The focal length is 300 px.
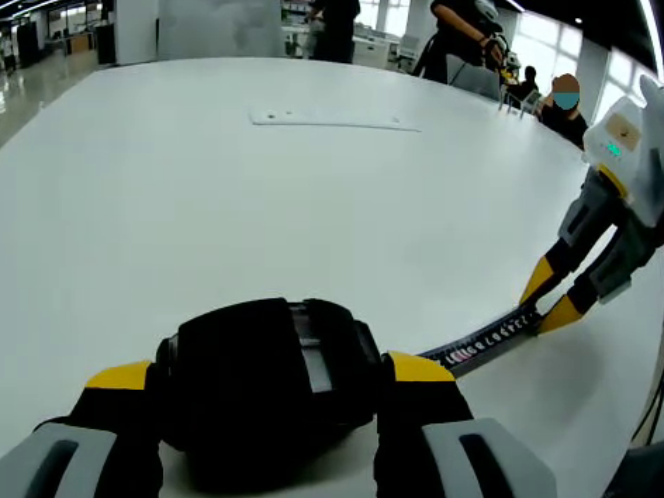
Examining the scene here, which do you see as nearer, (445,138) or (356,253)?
(356,253)

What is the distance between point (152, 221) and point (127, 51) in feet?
15.27

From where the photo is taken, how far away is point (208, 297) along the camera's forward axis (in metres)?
0.18

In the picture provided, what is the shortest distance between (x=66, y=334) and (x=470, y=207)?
0.40 m

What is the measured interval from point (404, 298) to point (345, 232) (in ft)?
0.25

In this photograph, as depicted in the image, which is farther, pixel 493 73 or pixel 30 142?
pixel 493 73

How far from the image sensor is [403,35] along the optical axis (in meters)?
4.06

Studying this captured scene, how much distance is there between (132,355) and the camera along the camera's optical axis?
0.439 ft

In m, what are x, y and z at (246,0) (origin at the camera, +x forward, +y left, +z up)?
(0.713, 0.247, 0.833)

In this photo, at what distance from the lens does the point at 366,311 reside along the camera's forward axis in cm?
19.6

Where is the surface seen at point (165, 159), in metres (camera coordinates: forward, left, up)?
(0.276, 0.179, 0.096)

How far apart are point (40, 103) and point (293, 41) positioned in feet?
10.57

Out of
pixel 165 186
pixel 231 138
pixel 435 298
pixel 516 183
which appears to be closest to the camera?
pixel 435 298

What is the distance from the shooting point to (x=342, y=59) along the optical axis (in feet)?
7.79

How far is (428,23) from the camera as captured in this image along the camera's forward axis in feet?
13.41

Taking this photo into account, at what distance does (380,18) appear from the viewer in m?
4.49

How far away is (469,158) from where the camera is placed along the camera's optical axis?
0.45 metres

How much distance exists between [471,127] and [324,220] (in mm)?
581

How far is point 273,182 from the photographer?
281 millimetres

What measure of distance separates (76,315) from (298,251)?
167 millimetres

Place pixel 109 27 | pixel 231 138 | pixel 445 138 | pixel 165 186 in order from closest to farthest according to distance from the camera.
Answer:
pixel 165 186 → pixel 231 138 → pixel 445 138 → pixel 109 27

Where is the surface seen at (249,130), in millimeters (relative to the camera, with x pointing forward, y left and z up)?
(359, 105, 157)

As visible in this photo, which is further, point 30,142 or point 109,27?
point 109,27
